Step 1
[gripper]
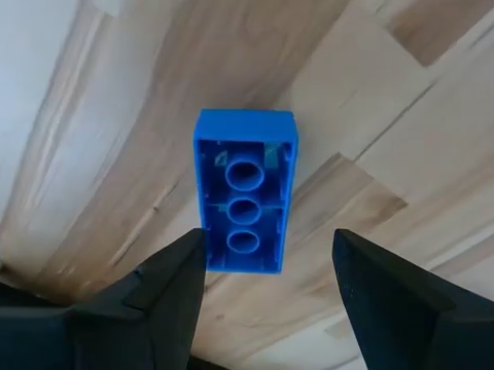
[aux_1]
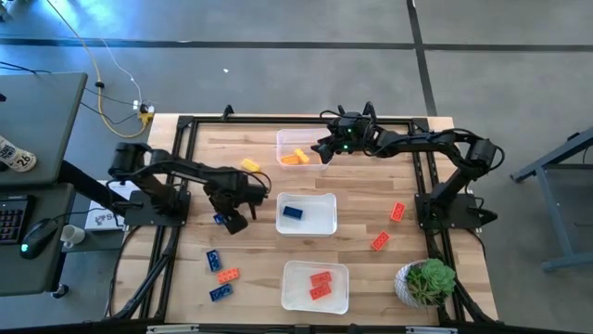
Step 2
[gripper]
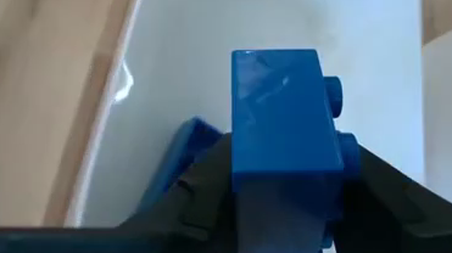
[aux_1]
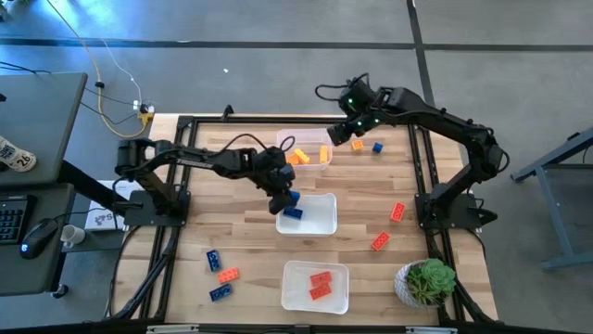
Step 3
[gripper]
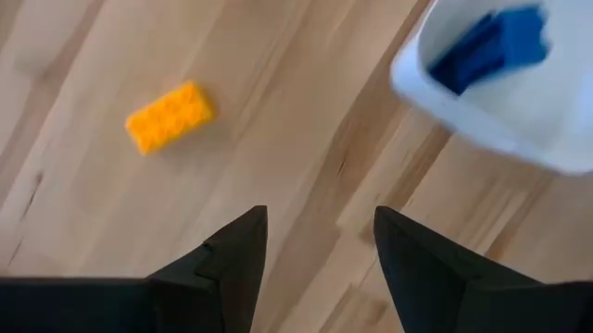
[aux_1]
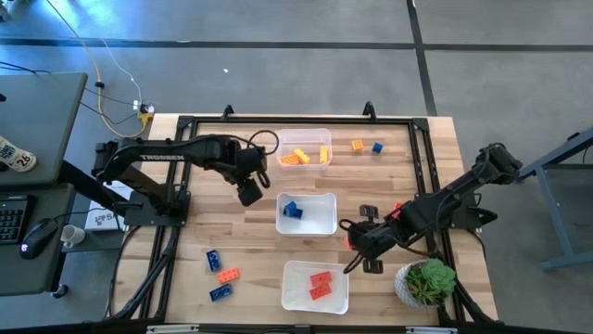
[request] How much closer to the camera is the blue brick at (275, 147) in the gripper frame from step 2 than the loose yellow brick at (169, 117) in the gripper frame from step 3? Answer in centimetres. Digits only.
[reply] 16.3
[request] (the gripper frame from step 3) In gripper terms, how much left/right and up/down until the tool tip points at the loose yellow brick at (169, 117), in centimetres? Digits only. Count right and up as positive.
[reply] -11.5, 1.3
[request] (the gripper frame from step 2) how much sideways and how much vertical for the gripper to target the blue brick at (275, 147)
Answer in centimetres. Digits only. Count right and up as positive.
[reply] -0.5, 1.7
